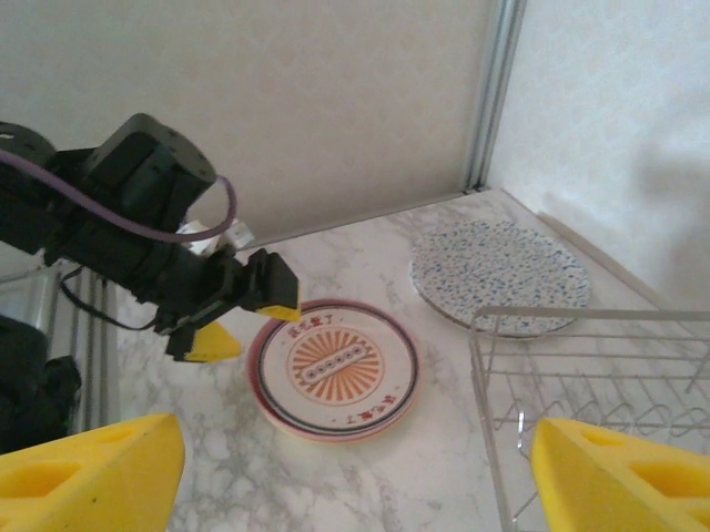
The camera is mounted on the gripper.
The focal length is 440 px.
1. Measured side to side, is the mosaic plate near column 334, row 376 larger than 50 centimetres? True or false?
false
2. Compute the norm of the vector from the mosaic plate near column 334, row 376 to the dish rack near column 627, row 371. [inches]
The distance is about 14.1 inches.
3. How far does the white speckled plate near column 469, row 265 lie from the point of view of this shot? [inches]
The depth is 25.9 inches.
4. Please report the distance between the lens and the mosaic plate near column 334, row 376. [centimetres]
It's 49.6 centimetres away.
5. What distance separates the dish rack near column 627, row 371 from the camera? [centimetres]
I'd estimate 52.8 centimetres.
